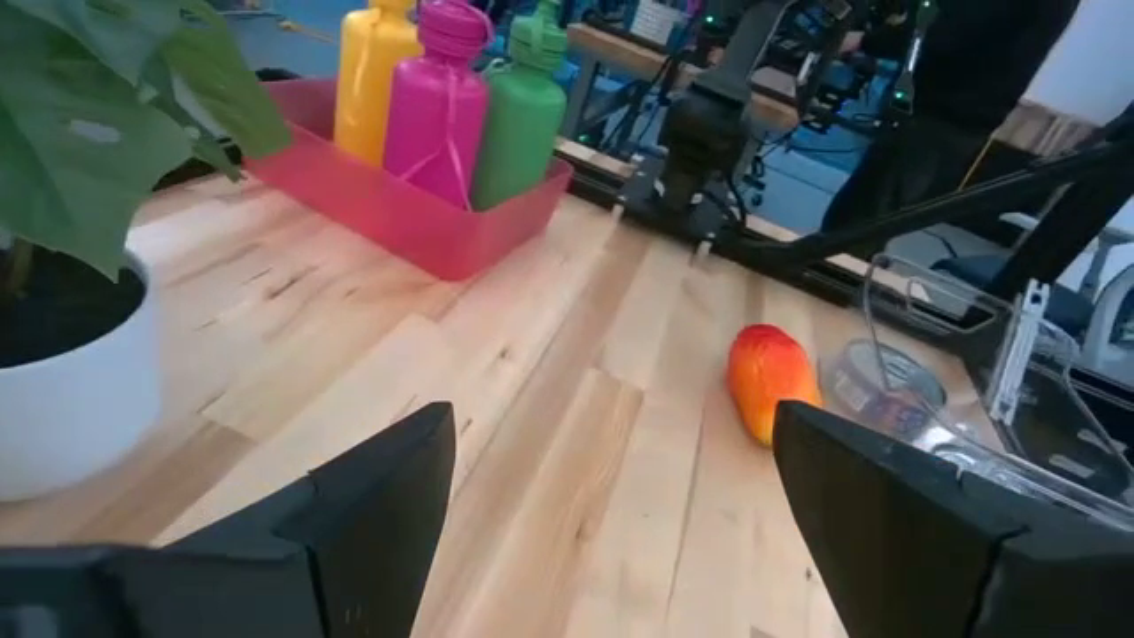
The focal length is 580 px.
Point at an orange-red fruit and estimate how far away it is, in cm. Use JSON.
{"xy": [769, 365], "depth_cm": 40.9}
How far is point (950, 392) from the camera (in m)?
0.558
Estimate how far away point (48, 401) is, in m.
0.204
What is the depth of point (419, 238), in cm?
44.5
